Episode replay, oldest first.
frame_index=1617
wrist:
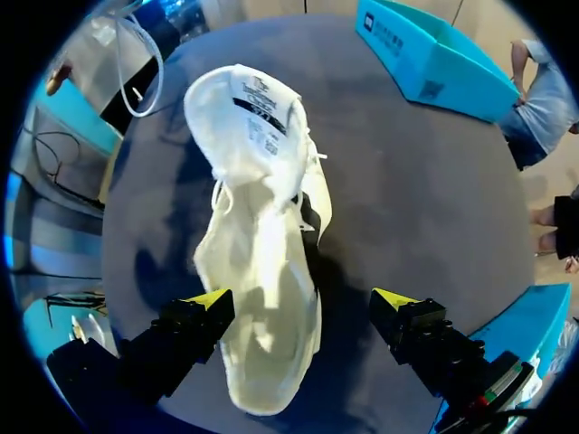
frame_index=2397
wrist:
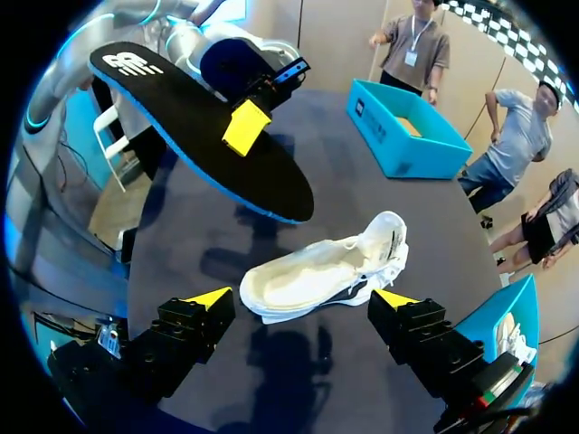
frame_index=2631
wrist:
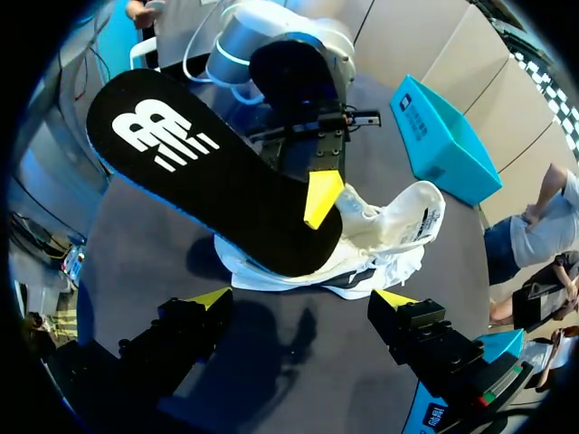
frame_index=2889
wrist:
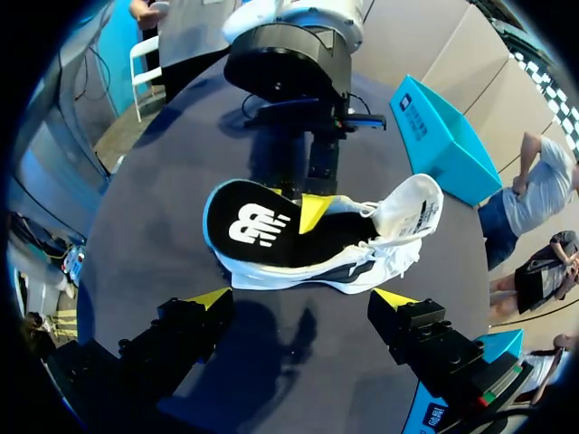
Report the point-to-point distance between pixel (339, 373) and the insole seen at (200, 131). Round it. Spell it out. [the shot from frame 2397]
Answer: Thirty-six centimetres
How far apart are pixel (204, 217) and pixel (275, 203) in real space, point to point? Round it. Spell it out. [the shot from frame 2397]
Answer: Thirty centimetres
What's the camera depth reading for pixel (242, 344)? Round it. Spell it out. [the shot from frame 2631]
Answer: Twenty centimetres
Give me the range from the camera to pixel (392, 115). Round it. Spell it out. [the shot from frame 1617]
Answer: Twenty-five centimetres
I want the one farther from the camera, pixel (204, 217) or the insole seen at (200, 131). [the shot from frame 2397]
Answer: Pixel (204, 217)
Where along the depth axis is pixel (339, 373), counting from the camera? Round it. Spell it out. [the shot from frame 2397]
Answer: Twenty-four centimetres
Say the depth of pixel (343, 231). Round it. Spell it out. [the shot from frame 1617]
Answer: Twenty-one centimetres
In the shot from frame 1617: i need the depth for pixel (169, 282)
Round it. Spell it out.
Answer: Twenty-one centimetres
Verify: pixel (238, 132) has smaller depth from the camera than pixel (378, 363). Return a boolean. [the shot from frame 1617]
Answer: True
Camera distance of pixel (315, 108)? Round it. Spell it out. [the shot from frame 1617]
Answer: Twenty-five centimetres
